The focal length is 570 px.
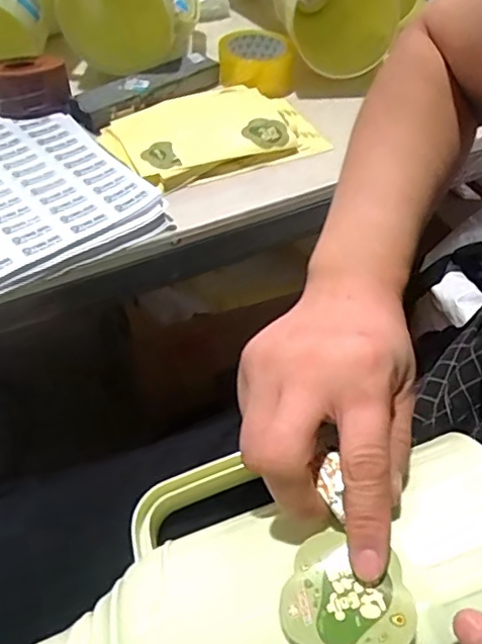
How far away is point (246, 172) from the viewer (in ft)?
2.114

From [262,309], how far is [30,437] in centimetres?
48.8

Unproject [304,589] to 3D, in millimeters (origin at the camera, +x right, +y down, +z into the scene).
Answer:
(27, 113, 241)

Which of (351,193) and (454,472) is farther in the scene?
(351,193)

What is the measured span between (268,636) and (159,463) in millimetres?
167

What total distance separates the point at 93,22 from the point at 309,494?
802mm

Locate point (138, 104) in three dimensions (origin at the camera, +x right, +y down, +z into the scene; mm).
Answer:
(-124, -266, 695)

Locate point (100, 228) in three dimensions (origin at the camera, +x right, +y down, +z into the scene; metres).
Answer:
(-0.134, -0.089, 0.549)

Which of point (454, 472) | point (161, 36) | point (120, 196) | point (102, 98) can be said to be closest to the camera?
point (454, 472)

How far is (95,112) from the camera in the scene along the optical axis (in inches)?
26.52

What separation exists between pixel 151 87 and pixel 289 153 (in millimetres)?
202

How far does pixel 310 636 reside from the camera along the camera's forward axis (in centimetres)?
23.1

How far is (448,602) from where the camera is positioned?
239 millimetres

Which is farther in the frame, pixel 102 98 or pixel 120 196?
pixel 102 98

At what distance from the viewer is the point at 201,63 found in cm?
75.0

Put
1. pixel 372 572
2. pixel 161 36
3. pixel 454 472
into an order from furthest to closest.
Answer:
1. pixel 161 36
2. pixel 454 472
3. pixel 372 572

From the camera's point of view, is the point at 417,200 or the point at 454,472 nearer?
the point at 454,472

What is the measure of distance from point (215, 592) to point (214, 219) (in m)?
0.383

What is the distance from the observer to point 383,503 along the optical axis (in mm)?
235

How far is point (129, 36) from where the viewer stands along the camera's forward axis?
91.7cm

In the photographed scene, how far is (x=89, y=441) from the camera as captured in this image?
3.547 feet

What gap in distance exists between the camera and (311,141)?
0.678 meters

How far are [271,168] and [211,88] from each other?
6.83 inches
